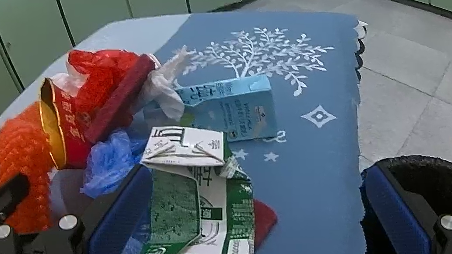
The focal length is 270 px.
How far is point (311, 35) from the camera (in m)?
0.40
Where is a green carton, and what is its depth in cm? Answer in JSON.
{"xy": [198, 227], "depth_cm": 15.0}
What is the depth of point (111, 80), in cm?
20.4
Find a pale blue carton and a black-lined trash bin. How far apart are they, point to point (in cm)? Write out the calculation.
Pale blue carton: pixel (237, 109), depth ≈ 23.3 cm
Black-lined trash bin: pixel (447, 192), depth ≈ 39.9 cm
Offset across the image ≈ 42.0 cm
Depth offset = 39.9 - 23.3 = 16.6 cm
Total distance = √(offset across the image² + depth offset²) = √(42.0² + 16.6²) = 45.2 cm
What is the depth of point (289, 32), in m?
0.42
